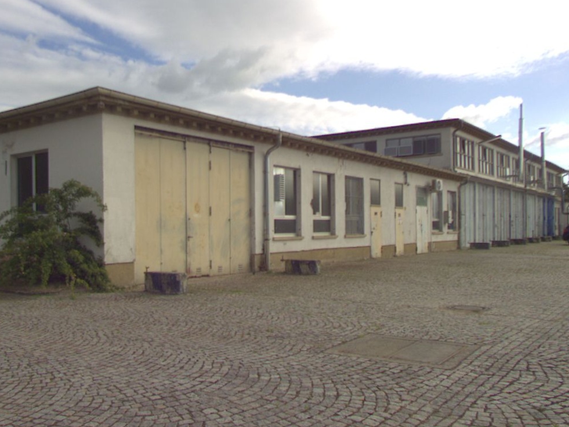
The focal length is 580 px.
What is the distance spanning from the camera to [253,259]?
1727cm

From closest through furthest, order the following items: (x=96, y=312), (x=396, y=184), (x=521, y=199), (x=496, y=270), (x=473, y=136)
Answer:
(x=96, y=312) < (x=496, y=270) < (x=396, y=184) < (x=473, y=136) < (x=521, y=199)

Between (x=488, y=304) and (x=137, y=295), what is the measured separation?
684 centimetres

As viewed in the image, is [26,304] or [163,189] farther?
[163,189]

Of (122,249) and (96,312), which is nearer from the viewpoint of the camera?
(96,312)

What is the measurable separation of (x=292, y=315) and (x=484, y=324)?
2792 mm

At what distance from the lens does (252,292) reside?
1254cm

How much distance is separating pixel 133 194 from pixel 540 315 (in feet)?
27.9

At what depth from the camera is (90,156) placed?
12.6m

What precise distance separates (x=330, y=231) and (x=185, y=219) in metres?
8.06

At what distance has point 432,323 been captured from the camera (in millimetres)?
8690

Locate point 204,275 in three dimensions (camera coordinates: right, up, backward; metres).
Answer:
(-2.16, -1.64, -15.42)

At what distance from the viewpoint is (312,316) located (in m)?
9.09

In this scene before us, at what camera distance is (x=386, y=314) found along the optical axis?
31.2 ft

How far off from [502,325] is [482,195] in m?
33.8

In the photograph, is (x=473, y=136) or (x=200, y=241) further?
(x=473, y=136)

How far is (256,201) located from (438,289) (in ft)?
19.7

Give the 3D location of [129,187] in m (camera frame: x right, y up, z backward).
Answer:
(-3.56, 0.59, -13.02)

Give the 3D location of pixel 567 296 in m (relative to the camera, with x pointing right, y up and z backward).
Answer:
(5.98, -1.72, -13.10)

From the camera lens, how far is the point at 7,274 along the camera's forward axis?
38.4ft

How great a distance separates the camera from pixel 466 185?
1352 inches

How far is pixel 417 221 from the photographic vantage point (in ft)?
94.6

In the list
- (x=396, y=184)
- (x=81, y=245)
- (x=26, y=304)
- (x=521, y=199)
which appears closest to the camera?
(x=26, y=304)
